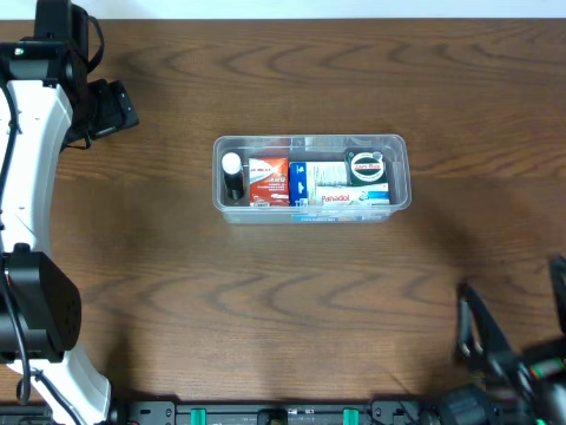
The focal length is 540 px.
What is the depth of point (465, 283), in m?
0.49
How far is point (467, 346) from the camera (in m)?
0.49
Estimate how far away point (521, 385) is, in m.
0.44
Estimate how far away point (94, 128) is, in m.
0.72
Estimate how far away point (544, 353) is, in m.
0.44
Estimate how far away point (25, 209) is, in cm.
46.5
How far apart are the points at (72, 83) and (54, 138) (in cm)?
6.6
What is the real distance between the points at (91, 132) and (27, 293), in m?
0.32
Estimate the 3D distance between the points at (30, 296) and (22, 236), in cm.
5.1
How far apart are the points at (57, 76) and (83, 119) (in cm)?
15.0
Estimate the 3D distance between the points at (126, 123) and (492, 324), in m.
0.52
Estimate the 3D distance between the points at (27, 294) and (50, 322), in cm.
3.7
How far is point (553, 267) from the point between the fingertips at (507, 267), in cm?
4.9
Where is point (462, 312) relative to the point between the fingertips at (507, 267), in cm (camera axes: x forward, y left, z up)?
-1.2, 4.7, -4.0
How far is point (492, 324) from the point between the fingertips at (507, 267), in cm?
7.4
